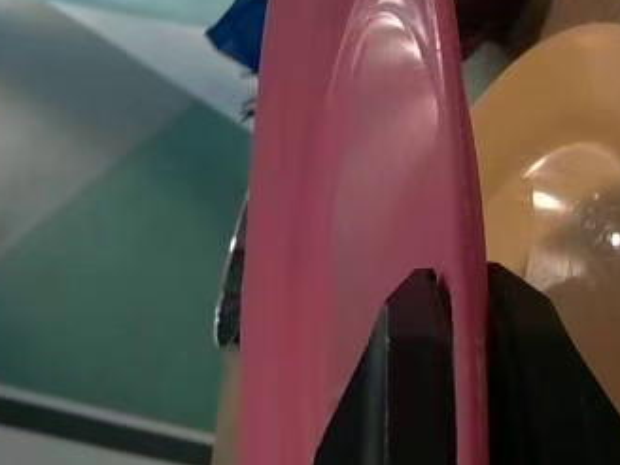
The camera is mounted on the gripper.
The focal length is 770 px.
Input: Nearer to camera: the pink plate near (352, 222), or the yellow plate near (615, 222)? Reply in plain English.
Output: Between the pink plate near (352, 222) and the yellow plate near (615, 222), the one that comes first in depth is the pink plate.
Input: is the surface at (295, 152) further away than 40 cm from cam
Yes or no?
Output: no
